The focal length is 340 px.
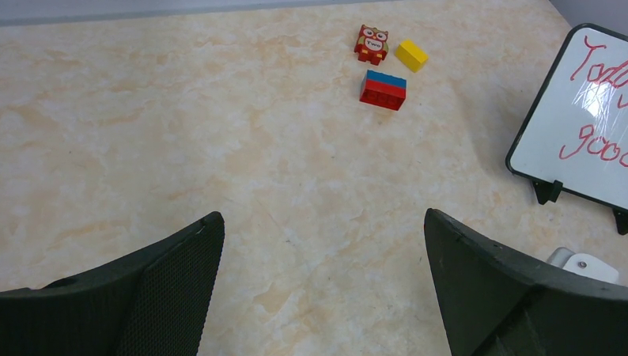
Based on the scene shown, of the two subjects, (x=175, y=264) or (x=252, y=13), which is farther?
(x=252, y=13)

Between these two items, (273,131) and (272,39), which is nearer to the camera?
(273,131)

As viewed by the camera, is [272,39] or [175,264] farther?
[272,39]

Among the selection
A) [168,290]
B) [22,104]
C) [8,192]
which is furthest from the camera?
[22,104]

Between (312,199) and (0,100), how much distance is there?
407 millimetres

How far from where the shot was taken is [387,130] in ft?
1.677

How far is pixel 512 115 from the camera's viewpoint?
571 millimetres

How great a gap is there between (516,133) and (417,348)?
38.6cm

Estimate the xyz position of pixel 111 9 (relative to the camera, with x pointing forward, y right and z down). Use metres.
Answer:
(0.525, -0.311, -0.258)

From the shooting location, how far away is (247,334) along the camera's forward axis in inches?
14.25

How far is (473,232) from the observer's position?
112mm

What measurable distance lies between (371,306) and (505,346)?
33.3 centimetres

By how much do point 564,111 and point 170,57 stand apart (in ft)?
1.845

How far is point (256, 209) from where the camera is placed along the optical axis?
1.390 feet

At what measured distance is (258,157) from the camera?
456 millimetres

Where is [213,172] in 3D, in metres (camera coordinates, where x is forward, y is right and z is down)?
(0.436, -0.127, -0.007)

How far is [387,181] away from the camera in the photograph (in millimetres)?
472

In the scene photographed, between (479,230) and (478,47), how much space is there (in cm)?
37.7

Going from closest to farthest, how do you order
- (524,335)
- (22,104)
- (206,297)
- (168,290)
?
(524,335) < (168,290) < (206,297) < (22,104)

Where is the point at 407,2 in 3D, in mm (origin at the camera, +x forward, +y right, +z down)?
(660, 185, -345)

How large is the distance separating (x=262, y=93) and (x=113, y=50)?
222 mm

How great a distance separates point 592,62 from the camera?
0.431 meters

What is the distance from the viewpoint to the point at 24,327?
5.2 cm
